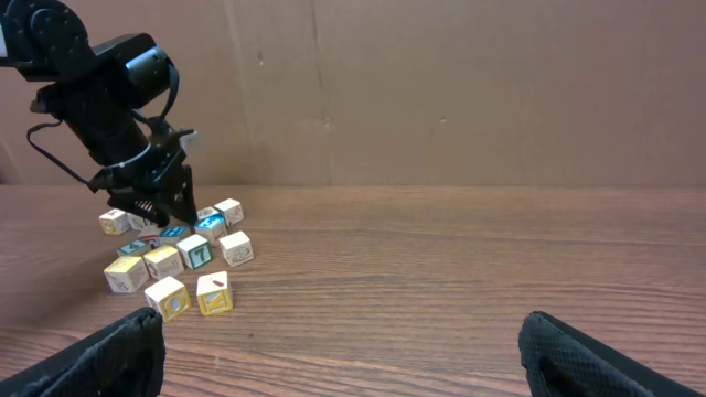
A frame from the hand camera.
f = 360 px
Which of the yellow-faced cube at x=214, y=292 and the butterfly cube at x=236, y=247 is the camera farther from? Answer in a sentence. In this photo, of the yellow-faced cube at x=214, y=292 and the butterfly cube at x=236, y=247, the more distant one is the butterfly cube.
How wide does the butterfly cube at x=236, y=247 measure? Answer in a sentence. The estimated width of the butterfly cube at x=236, y=247 is 3.5 cm.
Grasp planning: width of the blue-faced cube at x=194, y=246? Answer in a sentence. The width of the blue-faced cube at x=194, y=246 is 3.7 cm.
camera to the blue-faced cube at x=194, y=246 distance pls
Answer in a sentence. The image puts the blue-faced cube at x=194, y=246 at a depth of 44.1 cm.
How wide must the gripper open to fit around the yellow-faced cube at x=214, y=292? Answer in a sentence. A grasp on the yellow-faced cube at x=214, y=292 requires a jaw opening of about 3.2 cm.
